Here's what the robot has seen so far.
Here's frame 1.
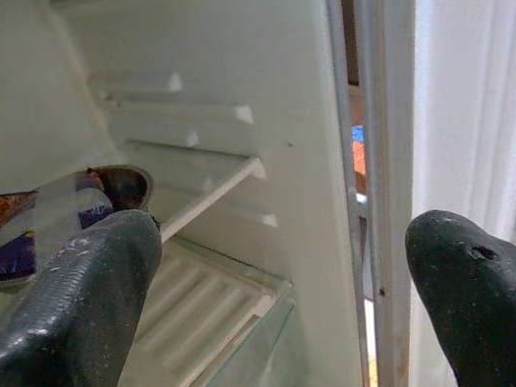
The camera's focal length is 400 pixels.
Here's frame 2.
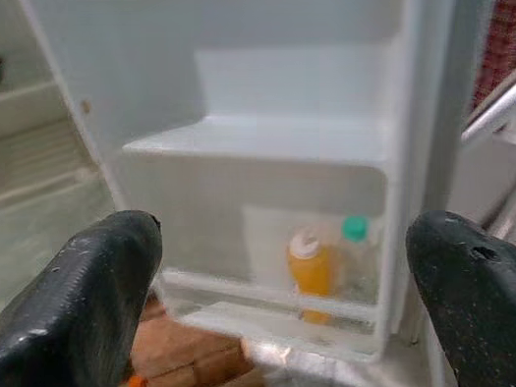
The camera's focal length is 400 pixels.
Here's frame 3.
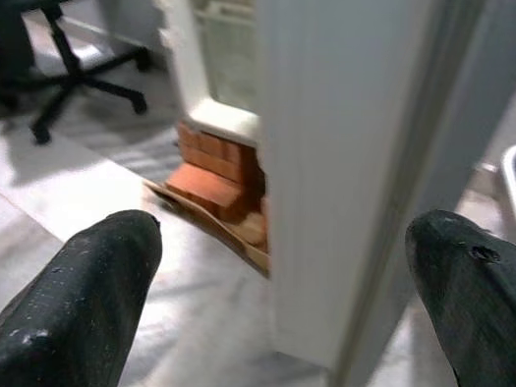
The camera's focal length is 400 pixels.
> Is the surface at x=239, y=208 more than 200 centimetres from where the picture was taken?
no
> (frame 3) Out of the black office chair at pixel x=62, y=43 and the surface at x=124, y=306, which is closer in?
the surface at x=124, y=306
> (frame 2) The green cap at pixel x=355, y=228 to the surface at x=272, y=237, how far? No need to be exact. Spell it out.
fourteen centimetres
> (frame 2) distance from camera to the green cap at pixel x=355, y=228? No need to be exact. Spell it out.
forty-nine centimetres
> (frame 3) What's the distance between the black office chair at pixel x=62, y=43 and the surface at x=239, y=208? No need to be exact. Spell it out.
eighty-six centimetres
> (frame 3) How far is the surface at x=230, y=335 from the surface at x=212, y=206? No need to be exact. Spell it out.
thirty-two centimetres
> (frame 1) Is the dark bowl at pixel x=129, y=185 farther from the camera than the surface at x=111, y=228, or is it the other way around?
the dark bowl at pixel x=129, y=185
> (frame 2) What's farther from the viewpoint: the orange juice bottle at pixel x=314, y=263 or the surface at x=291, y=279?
the surface at x=291, y=279
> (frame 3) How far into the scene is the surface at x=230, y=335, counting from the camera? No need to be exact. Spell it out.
eighty-three centimetres
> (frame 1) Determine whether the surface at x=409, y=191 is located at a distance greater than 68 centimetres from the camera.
no
